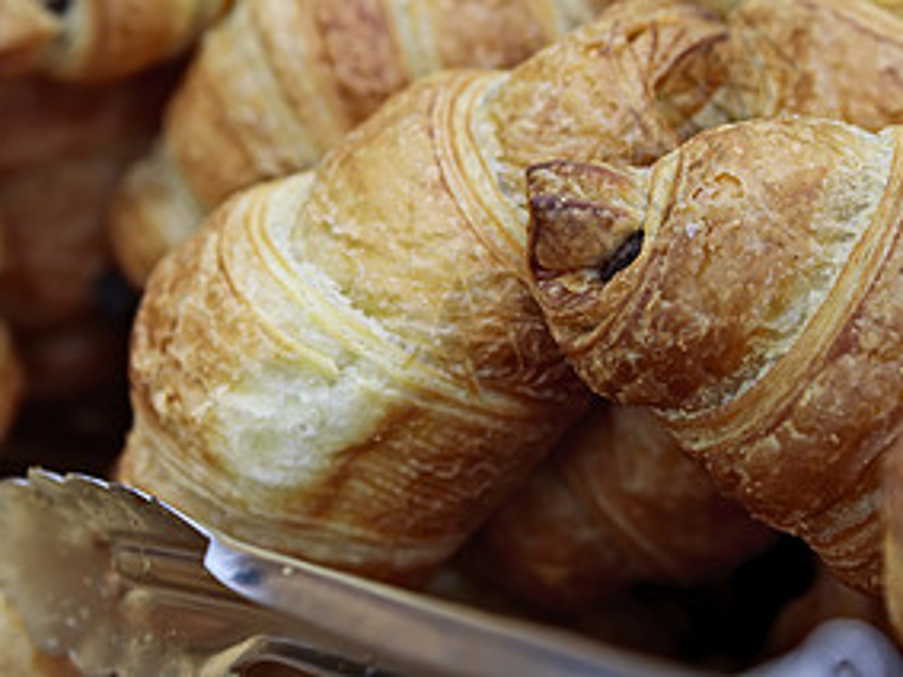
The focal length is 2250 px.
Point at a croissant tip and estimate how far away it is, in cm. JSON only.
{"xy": [582, 221], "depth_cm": 30.4}
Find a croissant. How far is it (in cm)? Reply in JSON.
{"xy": [432, 7], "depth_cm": 38.2}
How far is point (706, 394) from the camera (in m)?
0.31
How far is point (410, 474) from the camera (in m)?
0.34
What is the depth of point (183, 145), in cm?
41.3
